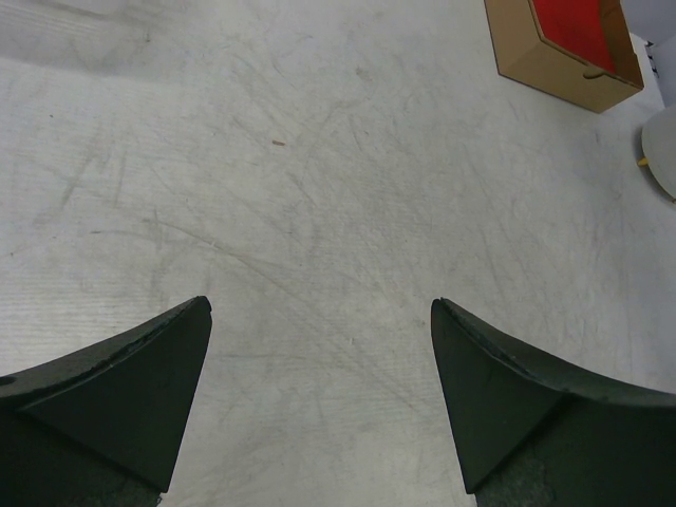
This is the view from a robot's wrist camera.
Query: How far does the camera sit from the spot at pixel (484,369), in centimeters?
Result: Roughly 9.7 centimeters from the viewpoint.
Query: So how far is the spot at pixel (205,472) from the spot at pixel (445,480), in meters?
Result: I'd say 0.188 meters.
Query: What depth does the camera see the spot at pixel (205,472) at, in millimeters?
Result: Maybe 253 millimeters.
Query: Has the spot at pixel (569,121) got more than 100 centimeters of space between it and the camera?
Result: no
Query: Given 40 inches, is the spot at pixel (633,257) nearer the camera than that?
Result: yes
